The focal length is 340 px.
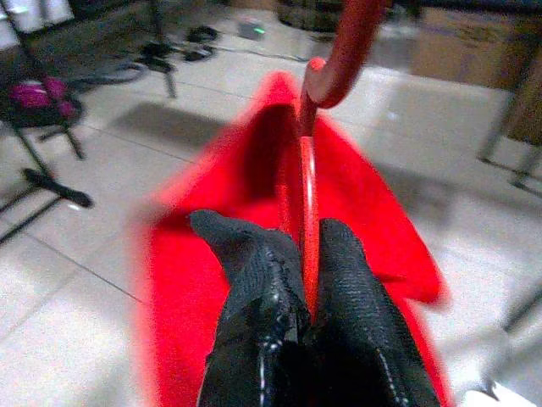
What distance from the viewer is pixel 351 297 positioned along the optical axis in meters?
0.062

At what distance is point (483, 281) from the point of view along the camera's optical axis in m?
0.902

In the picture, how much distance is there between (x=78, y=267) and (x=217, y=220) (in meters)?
1.065

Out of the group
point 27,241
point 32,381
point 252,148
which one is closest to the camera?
point 252,148

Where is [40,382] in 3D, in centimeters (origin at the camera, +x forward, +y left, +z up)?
(80.1, 53.9, -43.0)

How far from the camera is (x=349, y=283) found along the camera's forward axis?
6.5cm

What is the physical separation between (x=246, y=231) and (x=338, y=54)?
0.151ft

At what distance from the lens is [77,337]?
0.864 m

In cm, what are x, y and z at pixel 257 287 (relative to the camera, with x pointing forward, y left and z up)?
(6.4, 0.2, -1.7)

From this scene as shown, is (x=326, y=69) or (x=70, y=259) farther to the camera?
(x=70, y=259)

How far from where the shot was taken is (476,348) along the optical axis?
2.650ft

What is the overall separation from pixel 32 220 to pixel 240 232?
4.264ft

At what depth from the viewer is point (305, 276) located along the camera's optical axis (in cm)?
7.1

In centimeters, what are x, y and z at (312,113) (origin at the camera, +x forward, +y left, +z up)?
(9.0, -1.1, 2.3)

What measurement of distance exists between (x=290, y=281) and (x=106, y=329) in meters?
0.964

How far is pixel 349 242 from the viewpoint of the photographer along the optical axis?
7.6 centimetres

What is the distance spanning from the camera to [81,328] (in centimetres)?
87.6

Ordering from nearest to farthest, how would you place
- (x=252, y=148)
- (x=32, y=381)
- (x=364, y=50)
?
1. (x=364, y=50)
2. (x=252, y=148)
3. (x=32, y=381)

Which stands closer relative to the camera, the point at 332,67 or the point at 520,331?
the point at 332,67

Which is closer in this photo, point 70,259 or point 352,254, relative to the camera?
point 352,254

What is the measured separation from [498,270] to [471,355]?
0.832 ft

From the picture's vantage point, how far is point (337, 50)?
0.201ft
